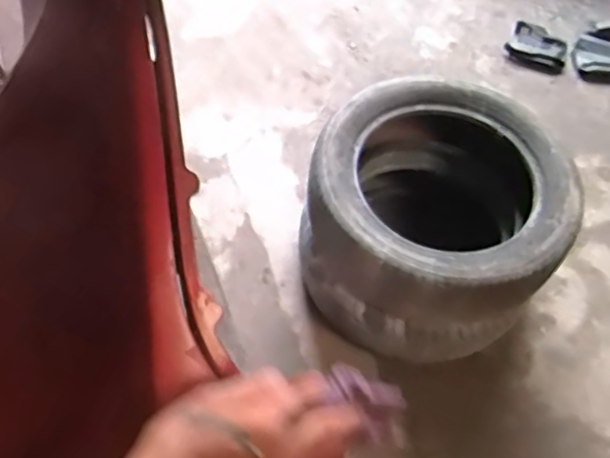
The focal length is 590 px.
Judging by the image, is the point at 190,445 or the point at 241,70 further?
the point at 241,70

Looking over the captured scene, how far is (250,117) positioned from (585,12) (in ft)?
3.998

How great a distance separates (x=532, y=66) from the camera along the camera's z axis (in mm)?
1829

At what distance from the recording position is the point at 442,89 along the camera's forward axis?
1289 millimetres

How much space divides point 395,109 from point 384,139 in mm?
221

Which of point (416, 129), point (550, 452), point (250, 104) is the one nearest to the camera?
point (550, 452)

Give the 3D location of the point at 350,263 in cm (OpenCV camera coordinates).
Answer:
(8.7, 6.5, 112.2)

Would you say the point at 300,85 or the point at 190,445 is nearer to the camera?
the point at 190,445

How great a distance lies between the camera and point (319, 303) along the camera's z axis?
1314 mm

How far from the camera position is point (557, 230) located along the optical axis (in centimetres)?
109.8

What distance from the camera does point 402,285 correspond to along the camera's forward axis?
3.547 ft

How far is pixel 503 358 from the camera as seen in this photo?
54.03 inches

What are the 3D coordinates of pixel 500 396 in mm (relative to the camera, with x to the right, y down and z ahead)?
(443, 378, 1325)

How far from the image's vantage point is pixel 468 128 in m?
1.347

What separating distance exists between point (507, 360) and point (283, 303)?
0.538 meters

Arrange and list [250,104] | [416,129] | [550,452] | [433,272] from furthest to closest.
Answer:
[250,104]
[416,129]
[550,452]
[433,272]

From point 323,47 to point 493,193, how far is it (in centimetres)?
78.4

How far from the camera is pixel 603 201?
5.168 feet

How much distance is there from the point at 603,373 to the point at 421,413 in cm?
42.7

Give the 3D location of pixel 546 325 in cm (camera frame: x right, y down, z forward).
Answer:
(57.8, 22.9, 140.0)

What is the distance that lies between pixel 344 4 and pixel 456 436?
141.0cm

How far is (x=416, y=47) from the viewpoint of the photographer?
5.998 ft

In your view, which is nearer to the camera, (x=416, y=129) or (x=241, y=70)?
(x=416, y=129)
